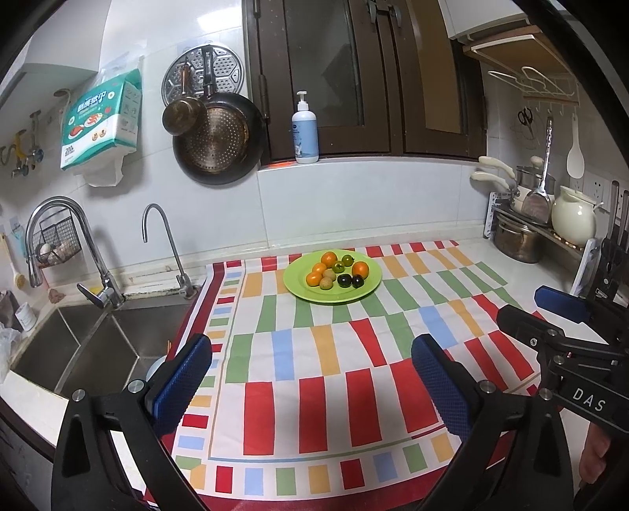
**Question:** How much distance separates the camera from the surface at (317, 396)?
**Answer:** Looks like 0.296 m.

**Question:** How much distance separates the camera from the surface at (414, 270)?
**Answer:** Looks like 0.552 m.

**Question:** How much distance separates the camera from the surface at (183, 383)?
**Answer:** Looks like 0.076 m.

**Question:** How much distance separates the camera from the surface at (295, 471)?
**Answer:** Looks like 0.201 m.

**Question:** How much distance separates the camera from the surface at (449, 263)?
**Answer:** Looks like 0.561 m.

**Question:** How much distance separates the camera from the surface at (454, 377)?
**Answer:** Looks like 0.070 m.

